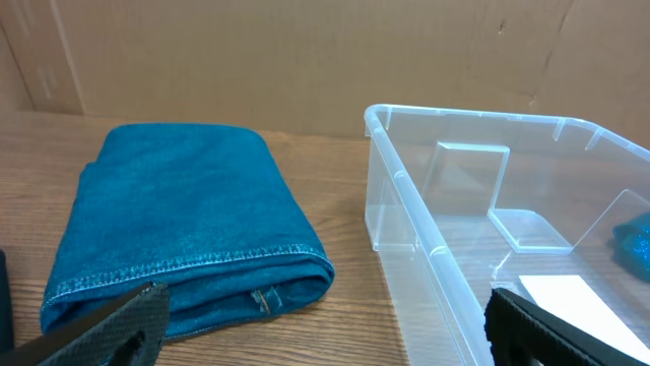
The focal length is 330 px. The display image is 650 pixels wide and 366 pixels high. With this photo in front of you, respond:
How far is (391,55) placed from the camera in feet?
1.814

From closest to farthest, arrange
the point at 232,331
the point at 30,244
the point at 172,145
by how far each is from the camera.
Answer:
the point at 232,331
the point at 30,244
the point at 172,145

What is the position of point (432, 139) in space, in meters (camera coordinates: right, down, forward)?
(0.123, -0.051, 0.383)

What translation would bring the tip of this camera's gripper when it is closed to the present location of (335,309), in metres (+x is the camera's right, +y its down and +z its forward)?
(0.009, 0.079, 0.200)

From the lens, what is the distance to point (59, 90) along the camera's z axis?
0.576m

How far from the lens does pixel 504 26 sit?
534 millimetres

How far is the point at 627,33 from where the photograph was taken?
0.541 metres

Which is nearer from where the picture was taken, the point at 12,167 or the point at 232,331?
the point at 232,331

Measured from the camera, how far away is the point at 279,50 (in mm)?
546

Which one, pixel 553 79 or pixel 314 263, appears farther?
pixel 553 79

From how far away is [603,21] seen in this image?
533mm

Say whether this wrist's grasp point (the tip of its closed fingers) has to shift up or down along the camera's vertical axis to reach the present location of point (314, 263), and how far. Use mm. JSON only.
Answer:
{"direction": "down", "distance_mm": 32}

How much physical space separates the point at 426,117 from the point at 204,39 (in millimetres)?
387

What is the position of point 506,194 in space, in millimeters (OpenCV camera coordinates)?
(235, 14, 430)

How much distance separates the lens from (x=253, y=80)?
571mm

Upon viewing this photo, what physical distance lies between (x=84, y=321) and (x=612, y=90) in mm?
792

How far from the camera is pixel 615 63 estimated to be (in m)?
0.564

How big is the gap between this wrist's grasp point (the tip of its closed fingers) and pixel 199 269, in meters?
0.178

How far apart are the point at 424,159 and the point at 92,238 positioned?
0.341m

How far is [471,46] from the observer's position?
0.548 metres

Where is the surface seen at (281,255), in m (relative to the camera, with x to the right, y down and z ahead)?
(-0.036, 0.057, 0.265)

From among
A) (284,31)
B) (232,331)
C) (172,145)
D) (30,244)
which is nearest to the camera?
(232,331)

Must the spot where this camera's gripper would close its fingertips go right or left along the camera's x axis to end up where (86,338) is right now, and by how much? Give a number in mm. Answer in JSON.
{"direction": "left", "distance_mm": 47}

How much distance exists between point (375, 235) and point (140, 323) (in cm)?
28.9

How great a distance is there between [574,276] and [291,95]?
477mm

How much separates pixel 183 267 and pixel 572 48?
67.2 centimetres

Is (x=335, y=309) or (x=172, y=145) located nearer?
(x=335, y=309)
